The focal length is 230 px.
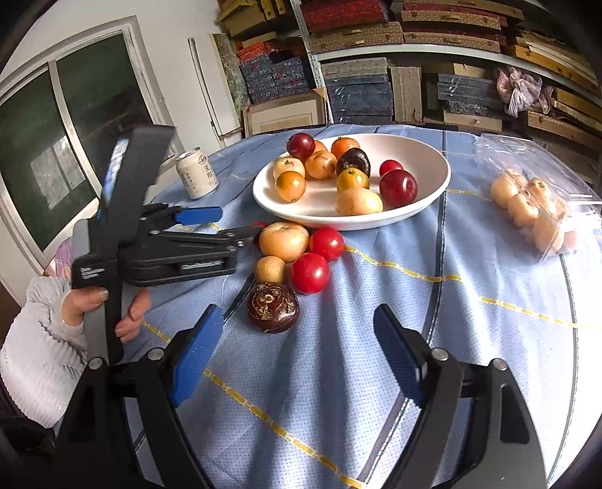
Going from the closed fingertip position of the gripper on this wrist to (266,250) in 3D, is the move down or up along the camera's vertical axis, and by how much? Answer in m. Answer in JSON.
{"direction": "up", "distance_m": 0.034}

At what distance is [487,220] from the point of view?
189mm

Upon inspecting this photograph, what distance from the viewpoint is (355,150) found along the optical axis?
0.264 meters

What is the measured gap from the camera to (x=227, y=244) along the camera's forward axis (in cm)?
16.6

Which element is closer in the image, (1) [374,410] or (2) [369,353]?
(1) [374,410]

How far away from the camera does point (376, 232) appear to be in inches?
8.69

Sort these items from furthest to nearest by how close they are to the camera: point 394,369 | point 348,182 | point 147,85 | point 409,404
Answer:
point 147,85 > point 348,182 > point 409,404 > point 394,369

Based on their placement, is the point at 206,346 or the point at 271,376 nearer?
the point at 206,346

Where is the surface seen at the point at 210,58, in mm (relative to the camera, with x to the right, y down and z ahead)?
(-600, -1320, 1122)

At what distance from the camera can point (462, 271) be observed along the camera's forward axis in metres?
0.154

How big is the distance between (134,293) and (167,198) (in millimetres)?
398

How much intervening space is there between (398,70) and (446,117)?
358 mm

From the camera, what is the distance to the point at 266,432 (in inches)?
4.26

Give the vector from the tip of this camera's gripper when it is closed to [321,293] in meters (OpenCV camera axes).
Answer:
(0.019, 0.000, 0.053)

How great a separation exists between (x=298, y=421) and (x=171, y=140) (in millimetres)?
191

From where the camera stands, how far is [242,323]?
7.06 inches

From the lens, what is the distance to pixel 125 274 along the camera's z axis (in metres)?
0.119

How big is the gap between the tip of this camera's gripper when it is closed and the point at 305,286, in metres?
0.047

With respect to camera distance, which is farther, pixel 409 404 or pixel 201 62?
pixel 201 62

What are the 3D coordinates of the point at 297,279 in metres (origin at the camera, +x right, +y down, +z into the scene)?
(0.001, 0.025, 0.178)

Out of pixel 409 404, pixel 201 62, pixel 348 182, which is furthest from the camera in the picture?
pixel 201 62

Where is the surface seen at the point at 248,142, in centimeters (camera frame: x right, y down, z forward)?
(-15.3, -32.8, 66.1)

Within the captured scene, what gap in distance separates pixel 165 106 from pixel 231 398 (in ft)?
5.113

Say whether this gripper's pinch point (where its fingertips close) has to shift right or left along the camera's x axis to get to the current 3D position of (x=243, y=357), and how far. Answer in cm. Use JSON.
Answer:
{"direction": "left", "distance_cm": 4.1}

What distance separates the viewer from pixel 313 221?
20.3 centimetres

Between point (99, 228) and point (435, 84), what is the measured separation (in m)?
1.499

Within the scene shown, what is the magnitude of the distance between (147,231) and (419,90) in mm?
1377
